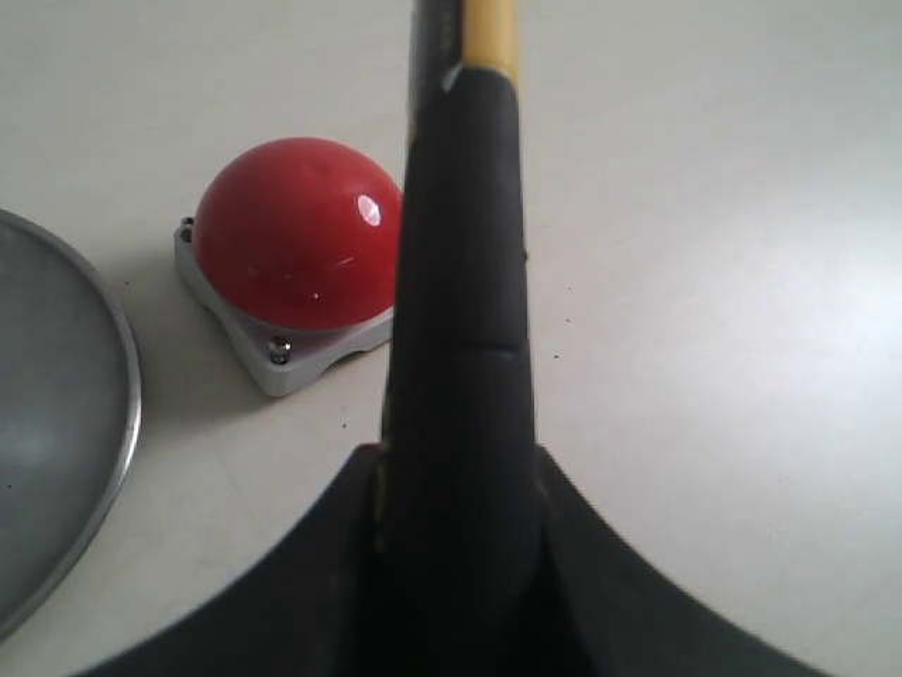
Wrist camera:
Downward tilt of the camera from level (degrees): 57
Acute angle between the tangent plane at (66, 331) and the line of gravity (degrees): 71
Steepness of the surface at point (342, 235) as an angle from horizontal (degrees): 28
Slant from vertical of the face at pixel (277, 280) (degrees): 42
